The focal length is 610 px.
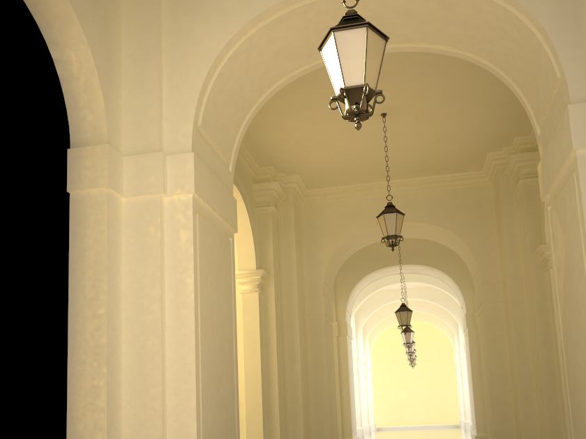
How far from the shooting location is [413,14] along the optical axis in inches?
277

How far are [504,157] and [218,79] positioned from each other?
829cm

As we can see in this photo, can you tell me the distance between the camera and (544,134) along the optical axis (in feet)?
22.2

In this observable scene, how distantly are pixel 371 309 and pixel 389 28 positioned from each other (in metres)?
21.2

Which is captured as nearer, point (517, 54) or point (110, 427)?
point (110, 427)

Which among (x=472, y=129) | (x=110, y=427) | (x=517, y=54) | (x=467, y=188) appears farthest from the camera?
(x=467, y=188)

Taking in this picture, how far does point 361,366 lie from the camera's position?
100 feet

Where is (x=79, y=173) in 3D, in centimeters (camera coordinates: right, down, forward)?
(-205, -43, 603)

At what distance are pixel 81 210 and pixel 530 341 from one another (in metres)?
9.50

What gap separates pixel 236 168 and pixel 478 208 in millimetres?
5809

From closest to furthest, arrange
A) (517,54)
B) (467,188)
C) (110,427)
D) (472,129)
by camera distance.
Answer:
(110,427) → (517,54) → (472,129) → (467,188)

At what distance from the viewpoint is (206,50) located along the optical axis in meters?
6.65

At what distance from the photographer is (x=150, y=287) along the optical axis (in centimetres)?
592

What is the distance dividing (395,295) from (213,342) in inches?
865

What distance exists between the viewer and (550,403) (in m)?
11.0

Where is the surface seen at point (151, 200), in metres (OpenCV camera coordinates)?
(-1.41, -0.18, 6.19)

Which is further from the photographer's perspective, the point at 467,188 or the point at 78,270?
the point at 467,188

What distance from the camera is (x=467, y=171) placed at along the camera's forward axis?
1425 centimetres

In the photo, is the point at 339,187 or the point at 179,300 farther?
the point at 339,187

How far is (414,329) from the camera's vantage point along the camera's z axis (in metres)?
39.6

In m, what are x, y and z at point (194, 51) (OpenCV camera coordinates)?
(-1.01, -1.70, 6.68)

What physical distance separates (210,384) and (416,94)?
266 inches

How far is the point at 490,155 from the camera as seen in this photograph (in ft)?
43.5
